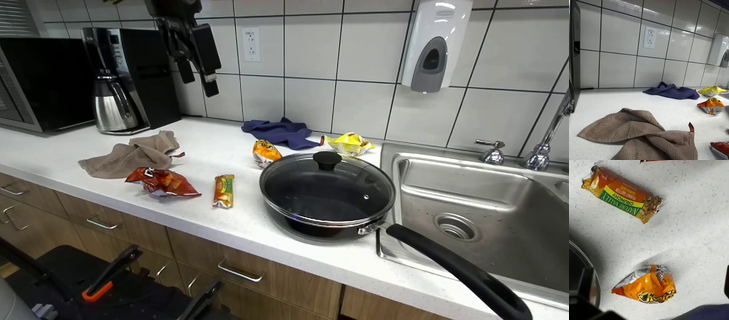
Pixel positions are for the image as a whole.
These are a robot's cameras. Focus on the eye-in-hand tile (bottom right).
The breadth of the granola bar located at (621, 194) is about 4.4cm.
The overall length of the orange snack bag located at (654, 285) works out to 9.4cm.
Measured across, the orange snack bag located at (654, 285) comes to 6.5cm.
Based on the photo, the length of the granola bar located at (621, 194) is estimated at 11.6cm.
